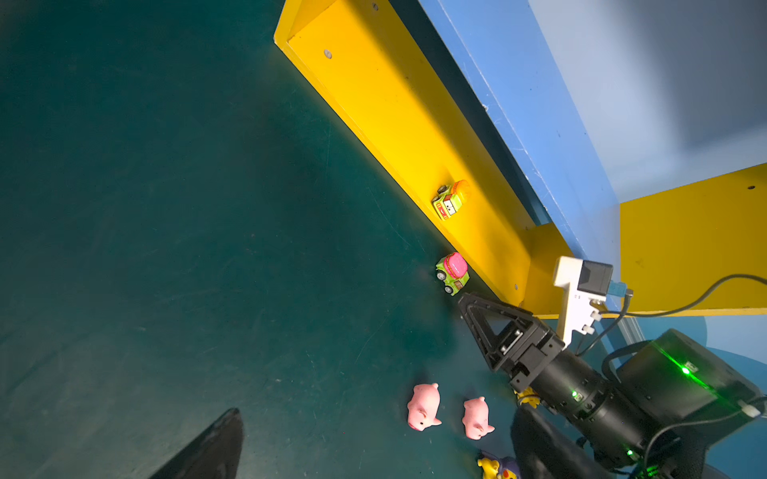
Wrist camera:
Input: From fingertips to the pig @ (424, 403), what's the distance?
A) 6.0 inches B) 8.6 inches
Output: B
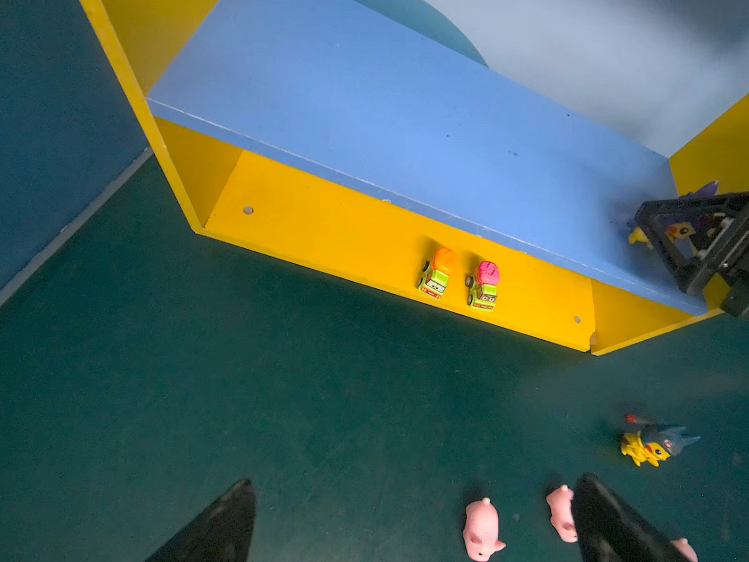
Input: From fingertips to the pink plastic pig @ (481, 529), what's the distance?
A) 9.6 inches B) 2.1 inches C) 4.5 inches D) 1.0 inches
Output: A
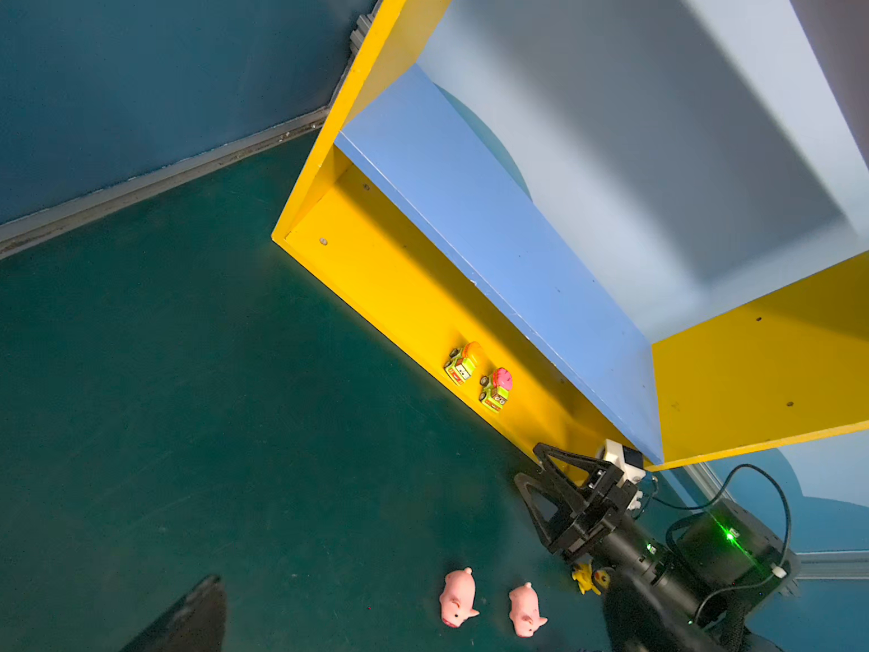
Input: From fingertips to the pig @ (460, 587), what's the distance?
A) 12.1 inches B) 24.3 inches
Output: A
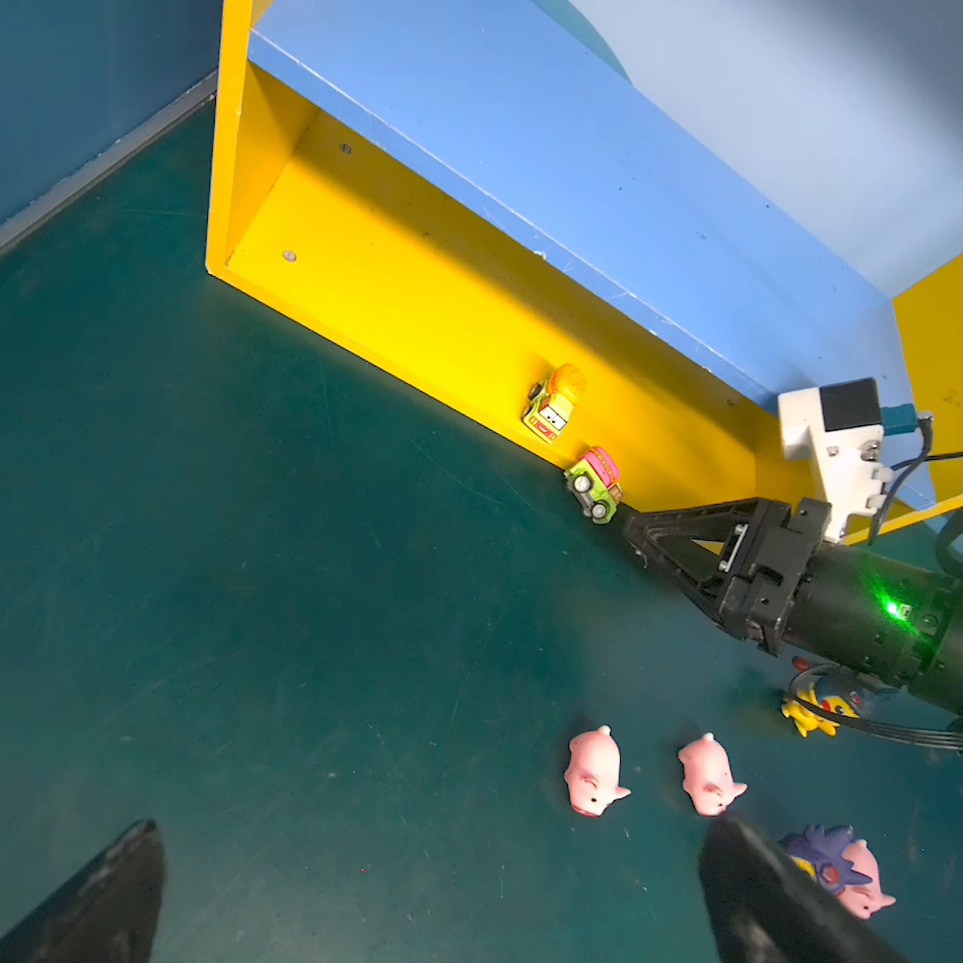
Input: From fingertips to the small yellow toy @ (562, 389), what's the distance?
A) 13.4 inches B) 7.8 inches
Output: A
